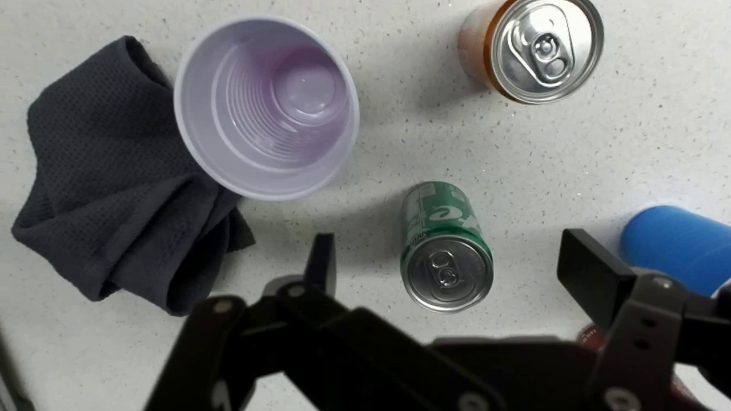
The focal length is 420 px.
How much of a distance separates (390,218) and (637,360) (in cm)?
28.2

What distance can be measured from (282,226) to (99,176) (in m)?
0.145

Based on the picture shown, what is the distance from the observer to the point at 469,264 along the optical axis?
9.81 inches

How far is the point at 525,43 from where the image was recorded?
20.4 cm

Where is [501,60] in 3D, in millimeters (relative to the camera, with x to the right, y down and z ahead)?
(66, -72, 208)

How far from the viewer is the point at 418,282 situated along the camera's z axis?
255mm

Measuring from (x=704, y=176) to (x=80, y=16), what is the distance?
1.617 feet

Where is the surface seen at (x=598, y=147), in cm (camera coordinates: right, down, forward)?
(18.0, -4.5, 32.7)

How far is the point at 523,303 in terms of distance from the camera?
1.241ft

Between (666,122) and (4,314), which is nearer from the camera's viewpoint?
(666,122)

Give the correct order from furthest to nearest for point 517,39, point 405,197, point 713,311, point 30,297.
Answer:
1. point 30,297
2. point 405,197
3. point 517,39
4. point 713,311

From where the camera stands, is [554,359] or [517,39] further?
[517,39]

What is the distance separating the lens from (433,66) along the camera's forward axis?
0.315 metres

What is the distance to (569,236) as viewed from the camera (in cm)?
15.2

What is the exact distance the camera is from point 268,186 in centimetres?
23.6

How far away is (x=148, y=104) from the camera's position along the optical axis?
30.3 cm

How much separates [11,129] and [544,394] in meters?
0.435

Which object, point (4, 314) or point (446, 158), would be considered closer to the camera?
point (446, 158)

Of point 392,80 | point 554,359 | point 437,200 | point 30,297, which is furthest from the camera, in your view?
point 30,297

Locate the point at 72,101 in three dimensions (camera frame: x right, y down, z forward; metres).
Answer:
(-0.214, -0.075, 0.302)

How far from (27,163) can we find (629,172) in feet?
1.632

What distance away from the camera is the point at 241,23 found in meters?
0.200

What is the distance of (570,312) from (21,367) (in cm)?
55.4
